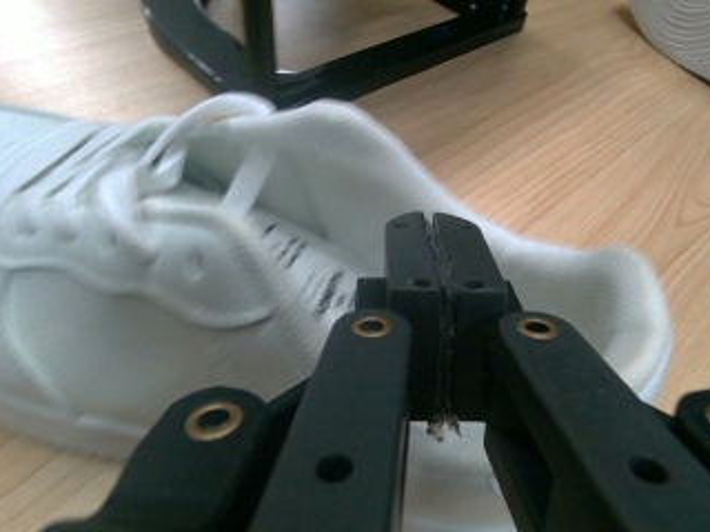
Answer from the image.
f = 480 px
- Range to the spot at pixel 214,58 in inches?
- Relative to the camera, the spot at pixel 214,58 sits at a depth of 11.8 inches.
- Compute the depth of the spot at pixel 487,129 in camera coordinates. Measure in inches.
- The camera sees the spot at pixel 487,129 at a depth of 11.9 inches.
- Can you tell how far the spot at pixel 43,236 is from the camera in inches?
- Relative to the camera, the spot at pixel 43,236 sits at a depth of 5.6 inches.
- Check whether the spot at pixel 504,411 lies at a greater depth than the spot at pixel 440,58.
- No.
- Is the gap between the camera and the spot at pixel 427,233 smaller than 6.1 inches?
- Yes.
